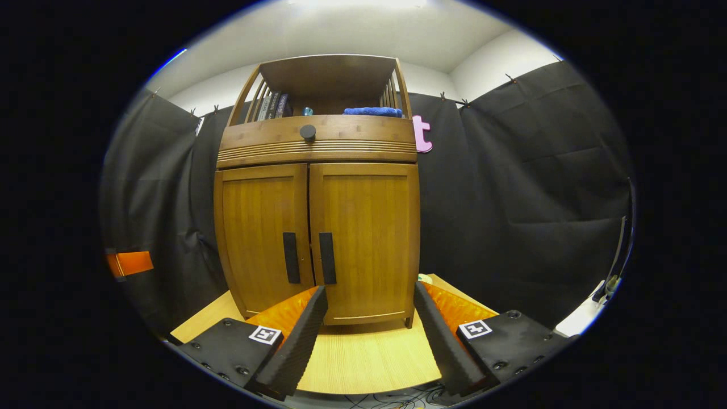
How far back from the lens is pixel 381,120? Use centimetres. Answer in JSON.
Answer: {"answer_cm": 46}
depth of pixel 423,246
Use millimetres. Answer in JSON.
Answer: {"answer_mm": 1095}
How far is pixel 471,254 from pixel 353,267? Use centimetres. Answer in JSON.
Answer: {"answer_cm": 102}
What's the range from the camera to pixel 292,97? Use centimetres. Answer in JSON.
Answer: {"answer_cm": 77}
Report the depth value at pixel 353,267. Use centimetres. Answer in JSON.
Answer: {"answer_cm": 45}
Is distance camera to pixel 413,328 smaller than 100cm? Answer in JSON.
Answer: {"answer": true}
